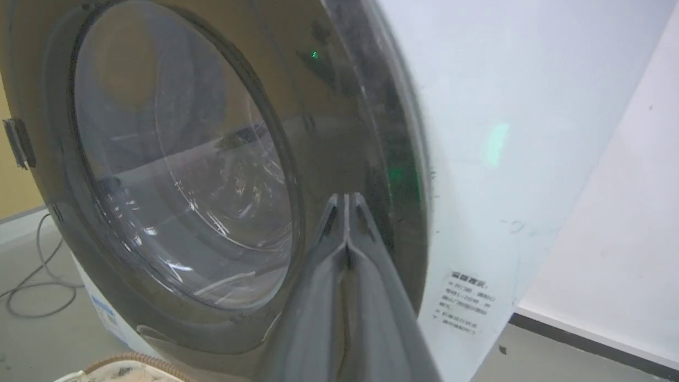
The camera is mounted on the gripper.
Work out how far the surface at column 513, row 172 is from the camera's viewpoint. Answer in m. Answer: It's about 0.142 metres away.
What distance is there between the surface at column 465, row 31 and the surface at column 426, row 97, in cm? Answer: ~3.5 centimetres
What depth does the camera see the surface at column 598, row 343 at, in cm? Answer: Around 66.9 centimetres.
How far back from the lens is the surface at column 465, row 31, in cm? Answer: Close to 12.7 centimetres.
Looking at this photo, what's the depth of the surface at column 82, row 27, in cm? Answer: Its depth is about 23.3 centimetres.
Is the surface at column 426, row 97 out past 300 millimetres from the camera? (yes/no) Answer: No
